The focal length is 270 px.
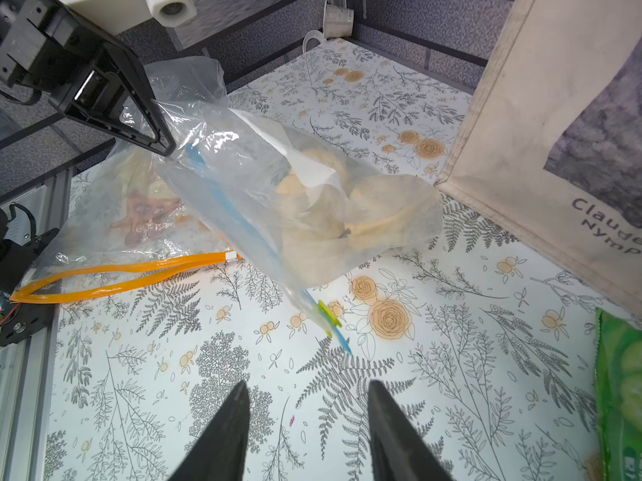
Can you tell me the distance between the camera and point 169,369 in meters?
0.290

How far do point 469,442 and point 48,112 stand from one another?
2.755 ft

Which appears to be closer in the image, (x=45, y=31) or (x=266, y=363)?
(x=45, y=31)

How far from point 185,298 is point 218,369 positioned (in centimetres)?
10.6

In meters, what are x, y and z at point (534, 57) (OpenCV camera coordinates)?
(0.175, -0.141, 0.235)

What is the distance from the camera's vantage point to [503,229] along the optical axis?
318 mm

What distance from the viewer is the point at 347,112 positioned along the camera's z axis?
501mm

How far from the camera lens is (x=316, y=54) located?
26.00 inches

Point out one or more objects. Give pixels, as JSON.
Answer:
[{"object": "pale cream pear", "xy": [332, 237]}]

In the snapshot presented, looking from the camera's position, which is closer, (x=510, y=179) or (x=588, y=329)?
(x=588, y=329)

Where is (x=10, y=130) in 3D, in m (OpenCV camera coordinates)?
(-0.626, -0.206, 0.505)

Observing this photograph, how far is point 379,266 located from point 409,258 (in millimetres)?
35

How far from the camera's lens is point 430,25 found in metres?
0.517

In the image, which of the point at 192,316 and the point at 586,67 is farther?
the point at 192,316

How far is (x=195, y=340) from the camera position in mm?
305

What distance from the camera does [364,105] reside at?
1.651 feet

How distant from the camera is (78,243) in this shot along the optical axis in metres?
0.417

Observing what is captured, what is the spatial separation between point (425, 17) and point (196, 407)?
0.680 meters
